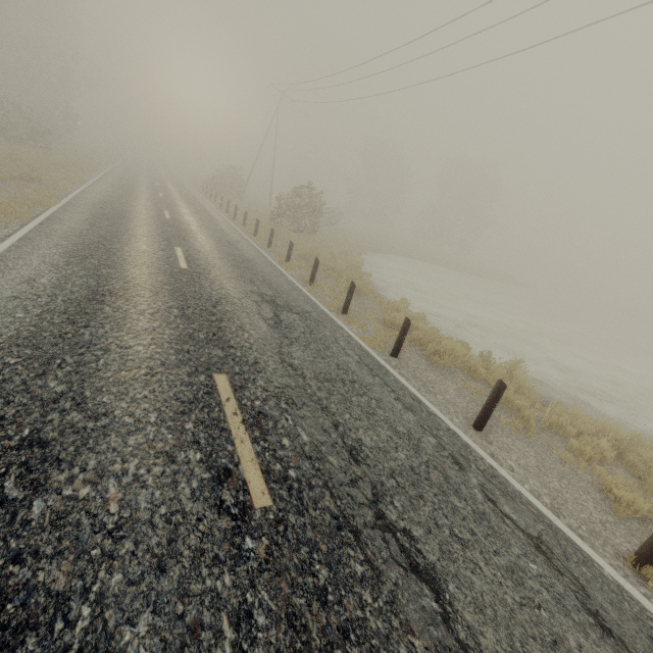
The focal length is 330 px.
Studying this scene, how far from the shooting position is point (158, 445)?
3.36m

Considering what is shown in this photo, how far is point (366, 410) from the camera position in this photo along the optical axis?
5094mm

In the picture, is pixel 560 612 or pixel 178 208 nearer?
pixel 560 612

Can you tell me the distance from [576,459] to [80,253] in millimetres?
11256

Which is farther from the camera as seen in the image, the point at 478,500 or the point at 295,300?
the point at 295,300

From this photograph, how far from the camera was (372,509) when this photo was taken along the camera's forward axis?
3.39 m

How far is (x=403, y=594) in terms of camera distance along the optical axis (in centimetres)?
270

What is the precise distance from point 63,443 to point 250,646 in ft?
7.97

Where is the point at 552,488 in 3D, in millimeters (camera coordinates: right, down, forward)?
(3485, 2494, 5035)

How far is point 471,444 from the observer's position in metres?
5.22

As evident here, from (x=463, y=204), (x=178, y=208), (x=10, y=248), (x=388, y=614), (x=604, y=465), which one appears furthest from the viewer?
(x=463, y=204)

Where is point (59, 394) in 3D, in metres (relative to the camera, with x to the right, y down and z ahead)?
(-2.98, 0.76, 3.64)

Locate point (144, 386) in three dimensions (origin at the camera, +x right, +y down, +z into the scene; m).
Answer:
(-2.30, 0.75, 4.12)

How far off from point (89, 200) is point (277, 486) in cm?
1574

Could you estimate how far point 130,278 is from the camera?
718cm

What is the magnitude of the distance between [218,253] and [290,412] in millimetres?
8554

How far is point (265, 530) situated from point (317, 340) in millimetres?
4490

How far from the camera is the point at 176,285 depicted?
7.53m

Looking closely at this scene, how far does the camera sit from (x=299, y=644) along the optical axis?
220 cm

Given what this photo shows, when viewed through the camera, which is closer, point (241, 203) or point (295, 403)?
point (295, 403)

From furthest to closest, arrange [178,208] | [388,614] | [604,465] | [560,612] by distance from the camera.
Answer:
[178,208]
[604,465]
[560,612]
[388,614]
